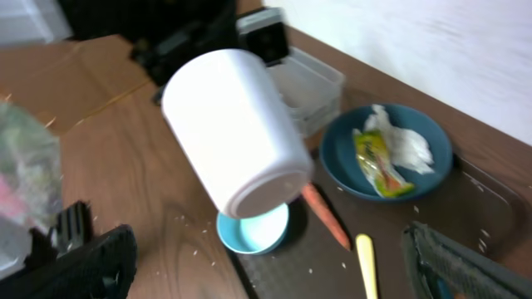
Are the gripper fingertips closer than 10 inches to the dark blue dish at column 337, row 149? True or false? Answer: False
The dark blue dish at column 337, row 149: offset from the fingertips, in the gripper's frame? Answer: Right 5.3 inches / down 5.5 inches / forward 15.3 inches
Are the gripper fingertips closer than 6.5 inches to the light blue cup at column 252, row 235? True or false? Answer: False
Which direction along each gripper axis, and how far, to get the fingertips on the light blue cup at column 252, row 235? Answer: Left 0.8 inches / down 10.2 inches / forward 11.4 inches
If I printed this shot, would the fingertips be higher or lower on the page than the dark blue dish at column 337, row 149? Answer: Lower
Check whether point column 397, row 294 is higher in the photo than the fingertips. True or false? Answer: False
